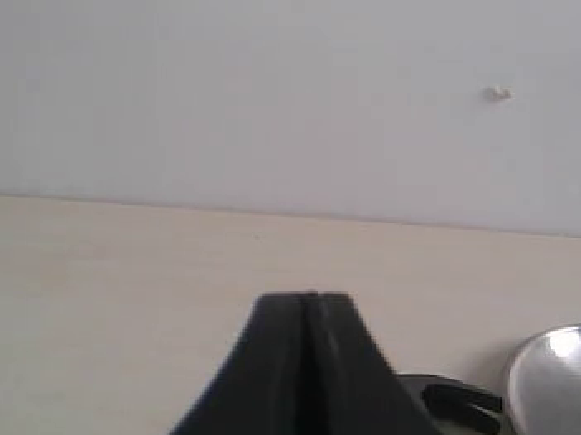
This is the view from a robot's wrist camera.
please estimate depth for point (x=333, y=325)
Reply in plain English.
Point (x=333, y=325) appears at a camera distance of 4.1 inches.

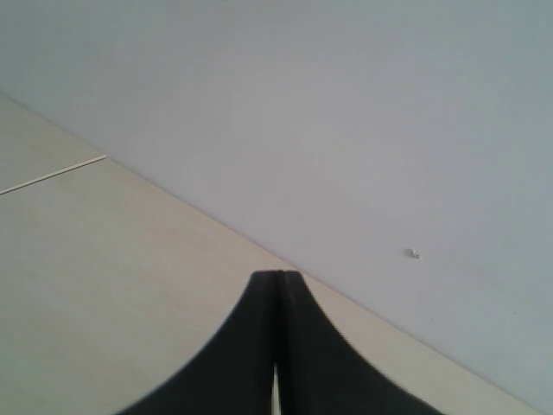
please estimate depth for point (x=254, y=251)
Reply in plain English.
Point (x=254, y=251) appears at a camera distance of 27.0 inches.

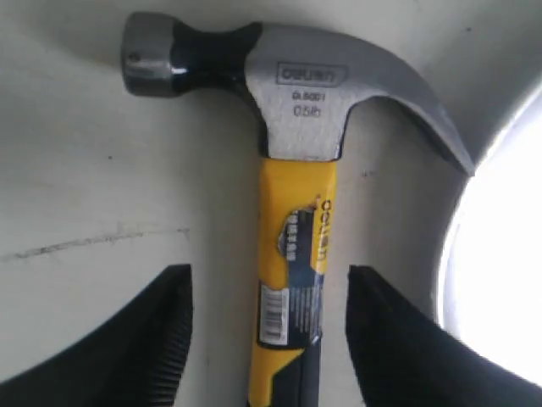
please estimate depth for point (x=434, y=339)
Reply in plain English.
Point (x=434, y=339) appears at a camera distance of 3.2 inches.

